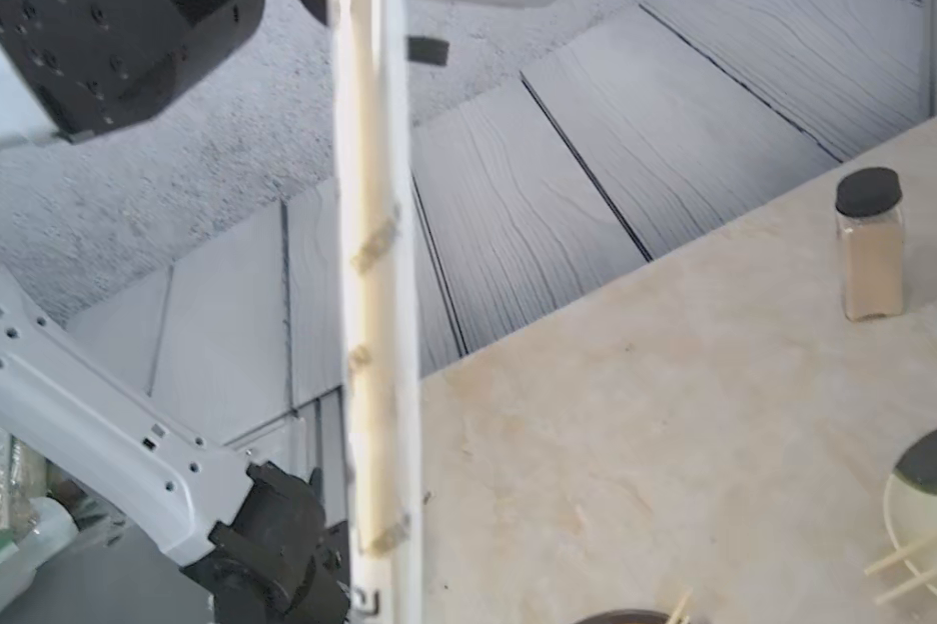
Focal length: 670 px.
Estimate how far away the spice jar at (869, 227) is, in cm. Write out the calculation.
True size ≈ 11.1 cm
Opposite edges: (866, 167), (874, 318)
Apparent size = √((874 - 866)² + (318 - 167)²) = 151 px
Depth = focal length · true size / apparent size = 670 · 11.1 / 151 = 49.3 cm
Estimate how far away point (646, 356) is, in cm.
60.5
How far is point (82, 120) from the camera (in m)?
0.247
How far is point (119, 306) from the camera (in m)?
0.668
